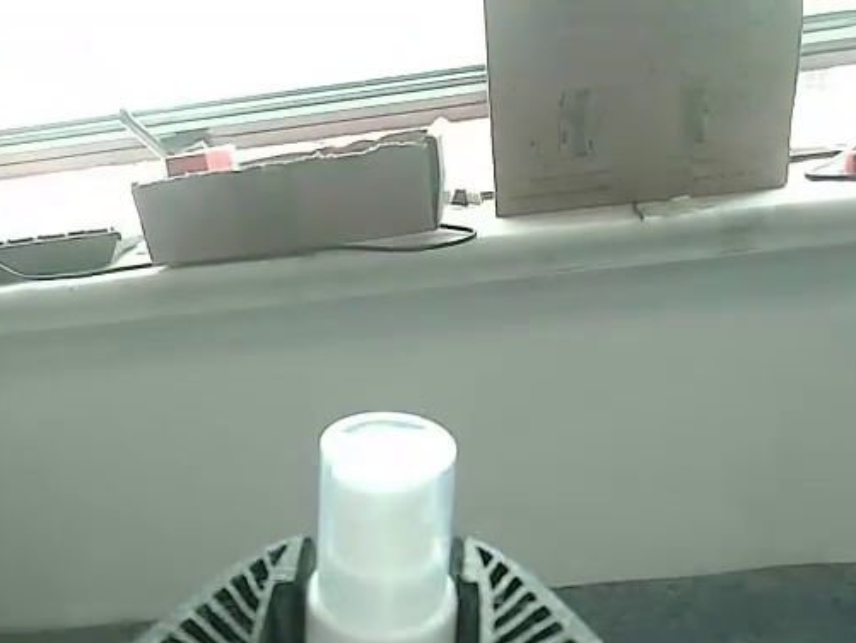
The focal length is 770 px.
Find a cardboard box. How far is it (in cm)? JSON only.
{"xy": [626, 101], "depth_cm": 46.0}
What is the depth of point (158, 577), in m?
0.58
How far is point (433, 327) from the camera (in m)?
0.49
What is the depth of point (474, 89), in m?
0.81
